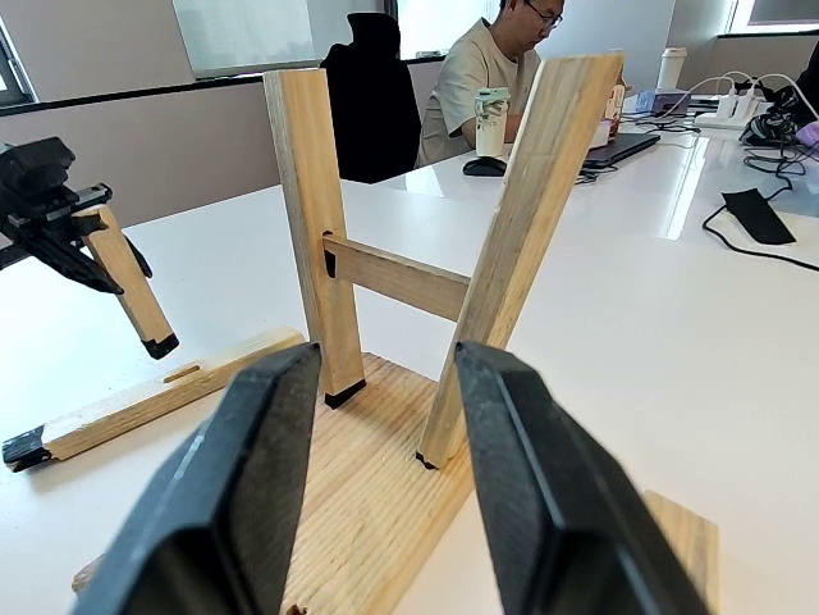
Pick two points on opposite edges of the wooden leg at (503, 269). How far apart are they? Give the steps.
Actual span ≈ 19.8 cm
Endpoints: (428, 465), (585, 56)
Span in the image = √((585 − 428)² + (465 − 56)²) = 438 px
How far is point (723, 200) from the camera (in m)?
0.617
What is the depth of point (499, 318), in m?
0.171
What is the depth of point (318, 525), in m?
0.203
